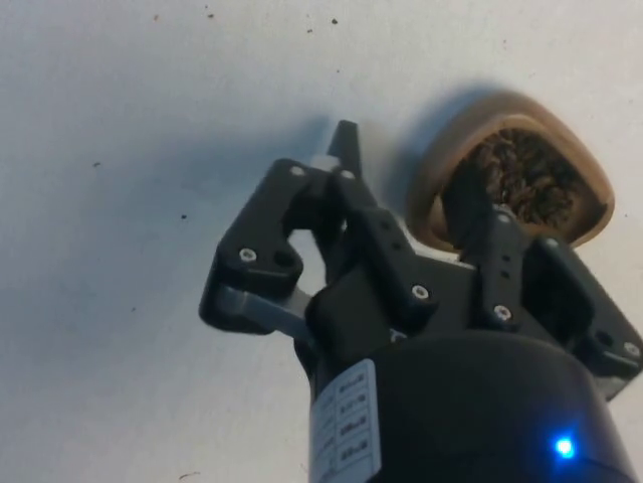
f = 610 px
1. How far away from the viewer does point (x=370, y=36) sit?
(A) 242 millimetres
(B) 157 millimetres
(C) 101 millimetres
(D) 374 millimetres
(A) 242 millimetres
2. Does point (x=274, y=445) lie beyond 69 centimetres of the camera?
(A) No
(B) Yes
(A) No
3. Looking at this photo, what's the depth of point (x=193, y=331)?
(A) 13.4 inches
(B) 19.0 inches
(A) 13.4 inches
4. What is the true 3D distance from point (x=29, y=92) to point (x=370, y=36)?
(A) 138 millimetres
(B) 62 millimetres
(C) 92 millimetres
(A) 138 millimetres
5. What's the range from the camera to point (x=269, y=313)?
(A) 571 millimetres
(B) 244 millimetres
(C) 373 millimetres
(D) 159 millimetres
(D) 159 millimetres
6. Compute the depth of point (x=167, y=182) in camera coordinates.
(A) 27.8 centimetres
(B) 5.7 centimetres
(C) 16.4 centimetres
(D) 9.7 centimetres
(A) 27.8 centimetres
